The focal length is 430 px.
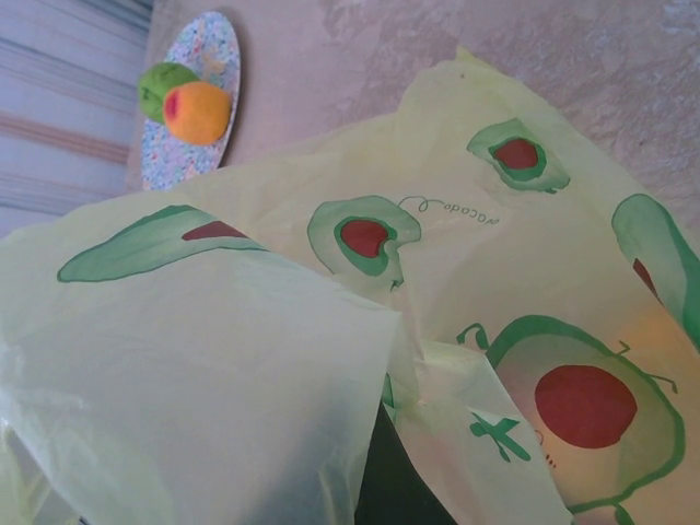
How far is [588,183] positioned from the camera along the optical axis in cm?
20.1

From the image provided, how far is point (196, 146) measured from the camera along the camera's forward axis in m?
0.463

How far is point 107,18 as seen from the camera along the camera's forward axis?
2.263 feet

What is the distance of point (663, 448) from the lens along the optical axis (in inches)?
6.41

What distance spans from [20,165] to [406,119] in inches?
25.50

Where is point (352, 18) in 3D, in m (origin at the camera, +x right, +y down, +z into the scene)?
(0.004, -0.195, 0.346)

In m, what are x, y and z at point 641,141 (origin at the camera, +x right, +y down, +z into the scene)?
(0.135, -0.054, 0.196)

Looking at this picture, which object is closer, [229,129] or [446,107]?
[446,107]

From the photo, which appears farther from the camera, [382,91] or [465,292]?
[382,91]

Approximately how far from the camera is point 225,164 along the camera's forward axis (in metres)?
0.463

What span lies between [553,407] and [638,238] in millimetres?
80

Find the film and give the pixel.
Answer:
[219,361]

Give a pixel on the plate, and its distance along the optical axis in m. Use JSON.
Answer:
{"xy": [219, 44], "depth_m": 0.494}

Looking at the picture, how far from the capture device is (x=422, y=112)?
0.272 meters

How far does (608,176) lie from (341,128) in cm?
19.7

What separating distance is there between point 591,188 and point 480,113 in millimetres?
78

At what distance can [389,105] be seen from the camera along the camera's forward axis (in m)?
0.307

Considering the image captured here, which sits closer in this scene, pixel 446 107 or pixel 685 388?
pixel 685 388

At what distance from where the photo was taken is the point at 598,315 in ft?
0.607
